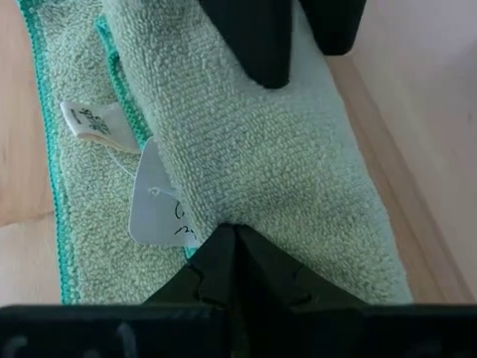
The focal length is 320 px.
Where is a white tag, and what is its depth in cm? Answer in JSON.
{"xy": [97, 123], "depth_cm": 11.8}
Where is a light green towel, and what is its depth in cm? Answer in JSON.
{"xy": [260, 155], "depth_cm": 10.5}
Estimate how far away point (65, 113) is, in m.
0.115
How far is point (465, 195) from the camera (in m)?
0.111
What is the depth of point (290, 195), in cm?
10.3
